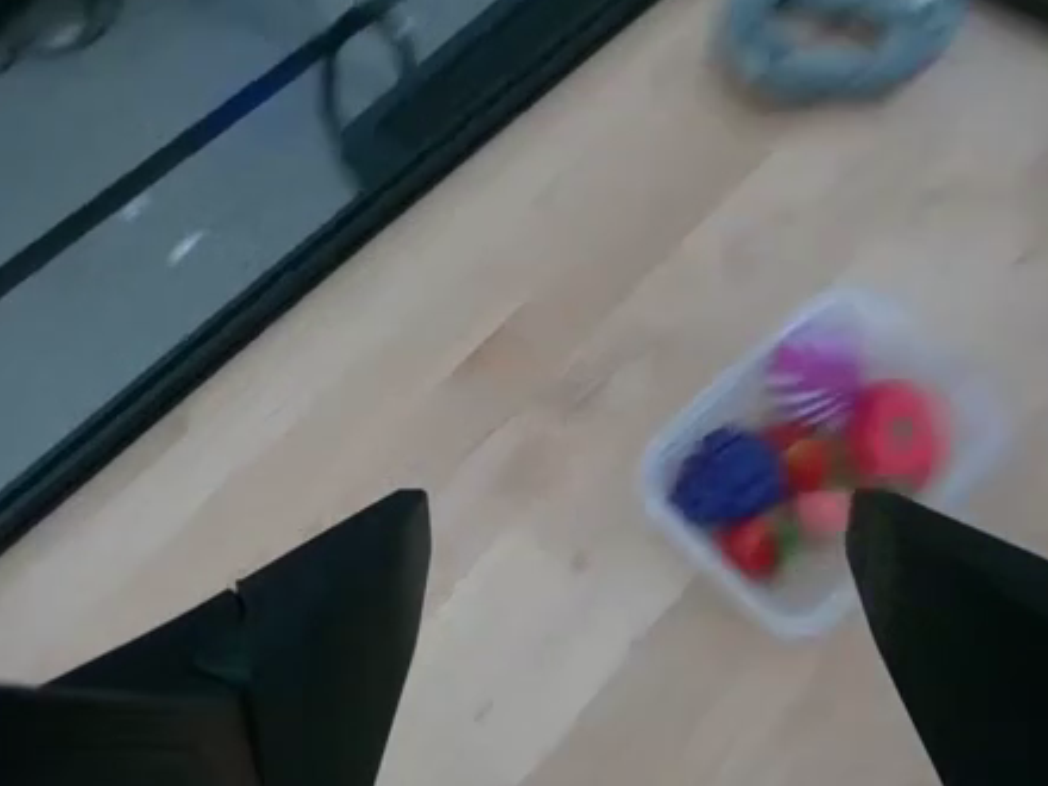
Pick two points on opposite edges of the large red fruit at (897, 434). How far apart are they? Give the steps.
Real size ≈ 4.7 cm
Edge pixels: (848, 423), (941, 444)
Size in the image = sqrt((941 - 848)^2 + (444 - 423)^2) = 95 px
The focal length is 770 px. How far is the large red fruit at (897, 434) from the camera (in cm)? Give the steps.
Depth = focal length * real size / size in the image = 770 * 4.7 / 95 = 38.1 cm
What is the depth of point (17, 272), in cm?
155.6
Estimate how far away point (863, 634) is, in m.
0.397
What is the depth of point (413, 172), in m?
0.520
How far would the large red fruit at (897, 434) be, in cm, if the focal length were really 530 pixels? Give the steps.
Depth = focal length * real size / size in the image = 530 * 4.7 / 95 = 26.2 cm
